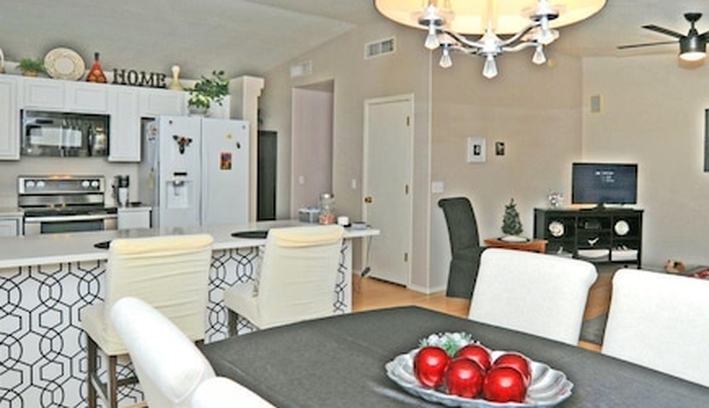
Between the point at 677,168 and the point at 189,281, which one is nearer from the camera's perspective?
the point at 189,281

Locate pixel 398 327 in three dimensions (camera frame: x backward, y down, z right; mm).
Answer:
(-1962, 406, 148)

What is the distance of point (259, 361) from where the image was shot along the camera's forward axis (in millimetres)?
1662

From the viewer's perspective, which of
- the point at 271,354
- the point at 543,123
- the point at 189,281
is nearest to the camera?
the point at 271,354

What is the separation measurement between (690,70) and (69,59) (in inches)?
256

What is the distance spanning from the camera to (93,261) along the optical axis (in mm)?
3087

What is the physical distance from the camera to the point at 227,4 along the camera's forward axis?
6.06 meters

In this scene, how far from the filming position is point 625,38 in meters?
5.82

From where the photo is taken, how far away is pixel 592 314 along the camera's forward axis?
5.02 metres

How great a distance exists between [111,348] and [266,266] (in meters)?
0.72

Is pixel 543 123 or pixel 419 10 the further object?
pixel 543 123

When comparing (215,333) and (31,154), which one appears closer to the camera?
(215,333)

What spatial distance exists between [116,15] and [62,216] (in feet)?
6.67

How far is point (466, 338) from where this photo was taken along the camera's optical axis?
5.23 ft

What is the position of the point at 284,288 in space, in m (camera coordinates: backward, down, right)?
(-2.87, 0.40, -0.33)

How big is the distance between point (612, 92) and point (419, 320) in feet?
19.6

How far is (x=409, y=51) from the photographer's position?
238 inches

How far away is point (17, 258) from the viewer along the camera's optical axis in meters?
2.68

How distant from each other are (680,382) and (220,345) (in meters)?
1.27

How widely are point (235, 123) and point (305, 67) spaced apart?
1655mm

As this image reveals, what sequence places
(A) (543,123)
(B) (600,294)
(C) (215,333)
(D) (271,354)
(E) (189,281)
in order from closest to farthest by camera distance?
(D) (271,354), (E) (189,281), (C) (215,333), (B) (600,294), (A) (543,123)

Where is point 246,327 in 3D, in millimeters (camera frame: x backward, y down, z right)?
(-3561, 722, -624)

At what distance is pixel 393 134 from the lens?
20.7ft
